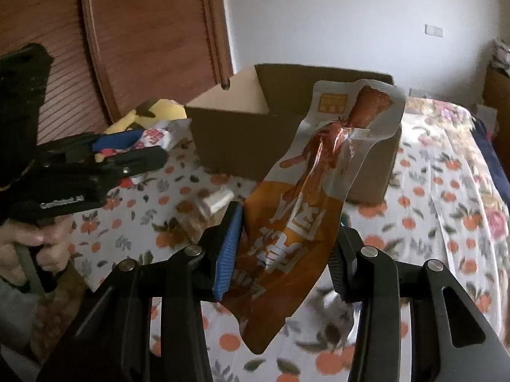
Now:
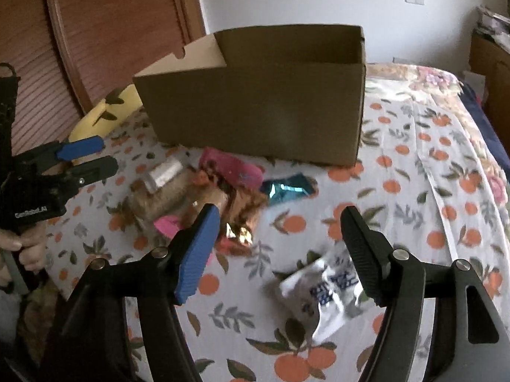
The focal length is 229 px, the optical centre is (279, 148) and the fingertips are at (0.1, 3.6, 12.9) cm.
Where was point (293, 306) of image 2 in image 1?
[332, 315]
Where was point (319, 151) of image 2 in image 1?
[352, 191]
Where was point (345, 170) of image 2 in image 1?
[372, 208]
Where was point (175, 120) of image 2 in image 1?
[224, 152]
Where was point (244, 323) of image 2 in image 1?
[292, 329]
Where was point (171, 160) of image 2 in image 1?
[224, 190]
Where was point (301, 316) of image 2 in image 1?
[338, 323]
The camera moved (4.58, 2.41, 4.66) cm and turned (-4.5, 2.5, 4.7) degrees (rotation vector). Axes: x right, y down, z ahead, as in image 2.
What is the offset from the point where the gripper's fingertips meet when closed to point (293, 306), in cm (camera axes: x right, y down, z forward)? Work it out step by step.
Same point in image 1: (332, 315)
Lens distortion: too large to triangulate
Estimated depth: about 14.3 cm
Right of the camera: about 1.0 cm
Down from the camera: about 12.0 cm
Offset = (right, down, depth) - fingertips = (1.0, 12.0, 14.3) - (0.1, 3.6, 12.9) = (0.9, 8.4, 1.4) cm
Between the fingers? no
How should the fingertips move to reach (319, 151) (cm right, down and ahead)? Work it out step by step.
Same point in image 1: (352, 191)
Lens distortion: too large to triangulate
Estimated depth: about 25.5 cm
Right of the camera = (x - centre x) * depth / focal length = (319 - 279) * 25.5 / 229 = 4.5 cm
Down from the camera = (y - centre y) * depth / focal length = (151 - 148) * 25.5 / 229 = 0.3 cm
Offset = (right, down, depth) - fingertips = (4.5, 0.3, 25.5) - (0.1, 3.6, 12.9) = (4.4, -3.3, 12.6) cm
Between the fingers? no
